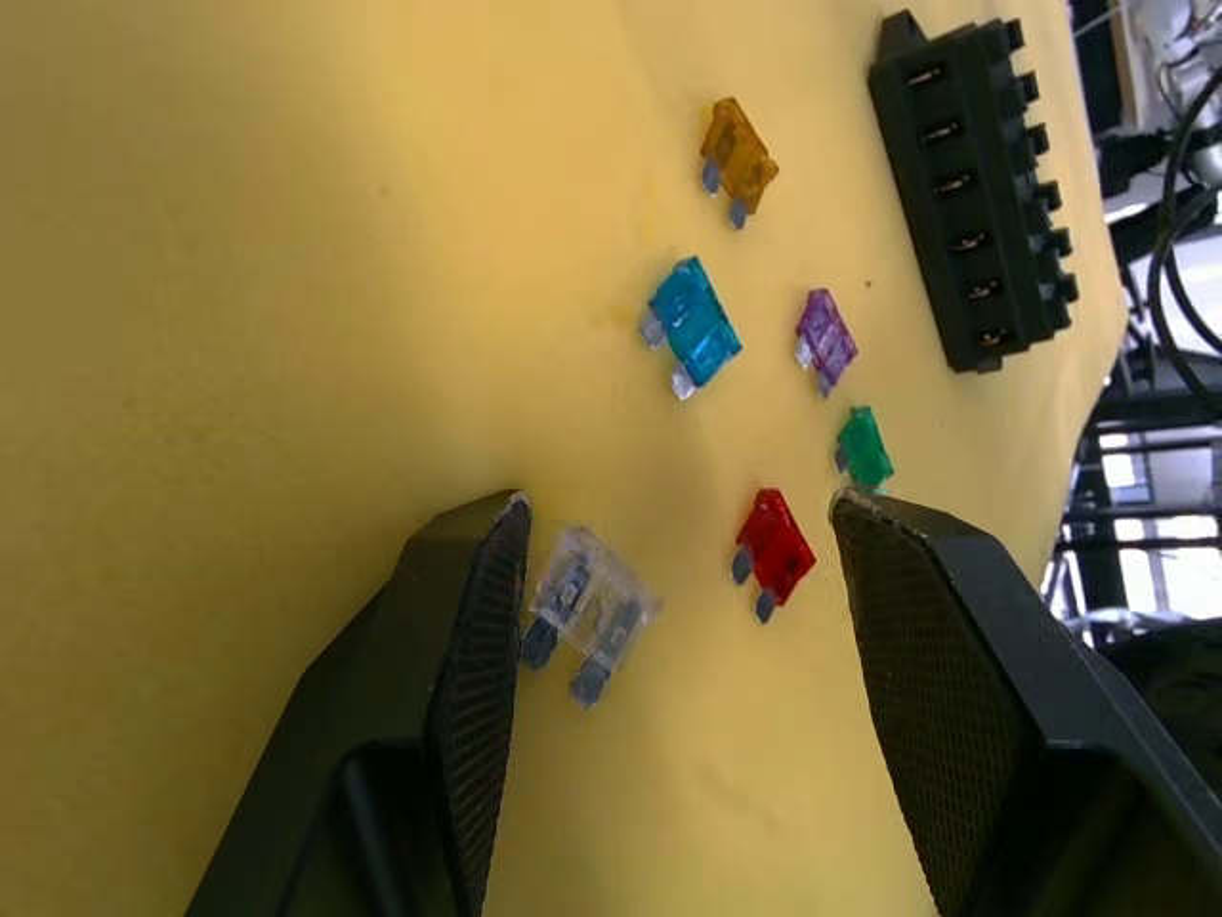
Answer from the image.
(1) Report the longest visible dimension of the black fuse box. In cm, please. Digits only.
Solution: 9.2
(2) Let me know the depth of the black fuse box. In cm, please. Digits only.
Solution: 20.7
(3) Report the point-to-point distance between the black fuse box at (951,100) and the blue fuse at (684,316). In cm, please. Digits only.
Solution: 14.1
